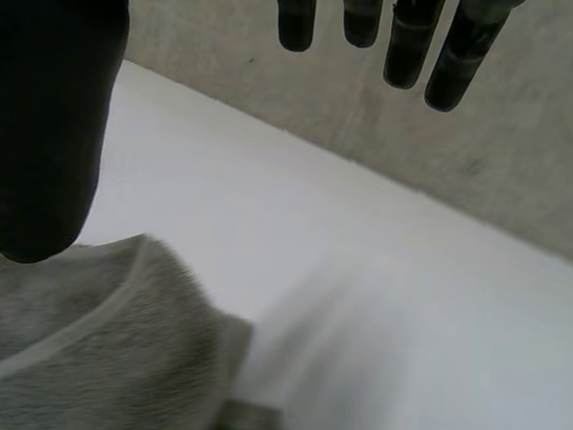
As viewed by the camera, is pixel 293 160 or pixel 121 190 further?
pixel 293 160

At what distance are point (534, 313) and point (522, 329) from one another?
43 mm

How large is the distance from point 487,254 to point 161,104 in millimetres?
533

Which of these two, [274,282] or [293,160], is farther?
[293,160]

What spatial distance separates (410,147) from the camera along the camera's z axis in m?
0.66

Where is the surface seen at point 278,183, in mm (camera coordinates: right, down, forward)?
(-11, -42, 541)

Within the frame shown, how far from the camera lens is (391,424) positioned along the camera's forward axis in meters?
0.31

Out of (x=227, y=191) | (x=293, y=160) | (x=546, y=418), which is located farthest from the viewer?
(x=293, y=160)

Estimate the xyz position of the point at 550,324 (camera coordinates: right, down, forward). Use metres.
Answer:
(0.283, 0.117, 0.449)

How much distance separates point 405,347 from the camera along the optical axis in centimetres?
36.9

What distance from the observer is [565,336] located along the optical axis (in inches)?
17.14

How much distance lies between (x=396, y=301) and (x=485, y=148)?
0.32m

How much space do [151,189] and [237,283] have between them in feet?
0.48

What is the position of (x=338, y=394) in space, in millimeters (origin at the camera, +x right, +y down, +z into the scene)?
(38, 134, 314)

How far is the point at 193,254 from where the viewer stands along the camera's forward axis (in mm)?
380

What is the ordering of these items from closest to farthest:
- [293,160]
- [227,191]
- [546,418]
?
[546,418] < [227,191] < [293,160]

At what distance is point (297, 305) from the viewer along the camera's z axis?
373 mm

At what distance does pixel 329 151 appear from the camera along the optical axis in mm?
715

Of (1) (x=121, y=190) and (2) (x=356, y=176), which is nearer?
(1) (x=121, y=190)

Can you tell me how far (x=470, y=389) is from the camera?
34.9 cm

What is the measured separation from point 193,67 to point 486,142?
55.9 centimetres

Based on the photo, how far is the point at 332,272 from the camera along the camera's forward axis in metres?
0.42

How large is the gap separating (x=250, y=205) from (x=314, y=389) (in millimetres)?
223
